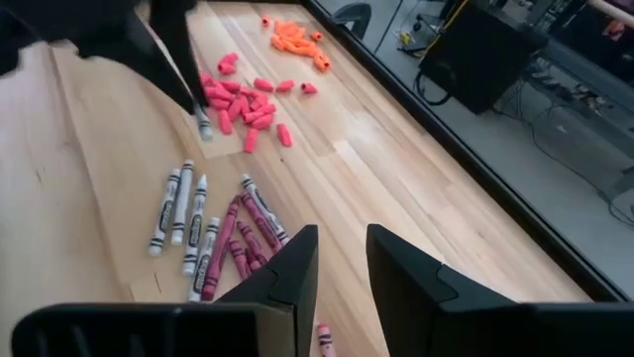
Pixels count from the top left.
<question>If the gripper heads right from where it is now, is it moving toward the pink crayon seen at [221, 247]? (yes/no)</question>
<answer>No</answer>
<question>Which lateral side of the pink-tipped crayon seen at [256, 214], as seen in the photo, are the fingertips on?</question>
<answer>Right</answer>
